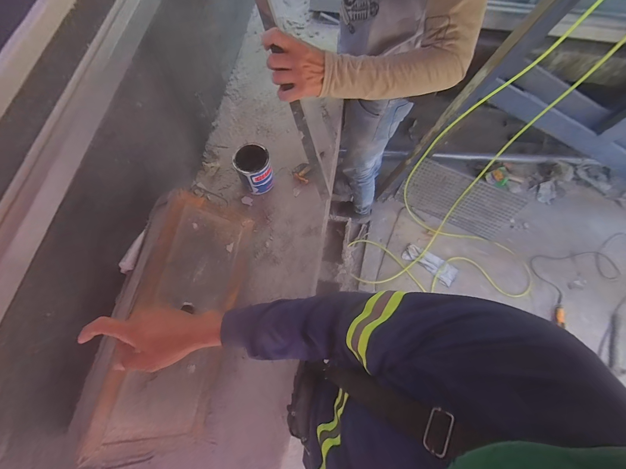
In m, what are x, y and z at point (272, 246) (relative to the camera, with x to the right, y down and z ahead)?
(-0.116, 0.034, 0.791)

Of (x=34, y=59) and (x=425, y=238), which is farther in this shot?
(x=425, y=238)

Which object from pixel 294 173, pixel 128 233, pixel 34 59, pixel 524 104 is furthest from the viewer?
pixel 524 104

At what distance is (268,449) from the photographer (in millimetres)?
642

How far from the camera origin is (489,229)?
1539mm

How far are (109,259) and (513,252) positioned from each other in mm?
1837

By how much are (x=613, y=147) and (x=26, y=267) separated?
6.270 ft

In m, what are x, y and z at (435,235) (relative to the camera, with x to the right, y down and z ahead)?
(0.708, 0.003, 1.581)

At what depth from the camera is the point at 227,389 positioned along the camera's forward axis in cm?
67.1

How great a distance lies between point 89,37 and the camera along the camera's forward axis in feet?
1.449

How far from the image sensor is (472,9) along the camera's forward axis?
496mm

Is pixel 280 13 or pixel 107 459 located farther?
pixel 280 13

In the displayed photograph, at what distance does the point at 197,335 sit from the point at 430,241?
1.447 meters

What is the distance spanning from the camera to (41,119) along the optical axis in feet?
1.288

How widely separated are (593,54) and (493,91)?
0.381 meters

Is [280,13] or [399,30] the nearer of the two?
[399,30]

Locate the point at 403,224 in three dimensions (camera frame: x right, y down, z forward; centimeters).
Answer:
(52.6, -6.0, 158.8)

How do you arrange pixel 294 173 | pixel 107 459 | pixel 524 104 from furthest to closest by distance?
pixel 524 104 → pixel 294 173 → pixel 107 459

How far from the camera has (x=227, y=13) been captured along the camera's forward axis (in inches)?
34.69

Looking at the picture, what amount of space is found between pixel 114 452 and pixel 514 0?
5.864 feet

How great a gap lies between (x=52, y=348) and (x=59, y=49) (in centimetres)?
47.9

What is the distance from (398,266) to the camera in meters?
1.515

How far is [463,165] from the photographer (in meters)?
1.687
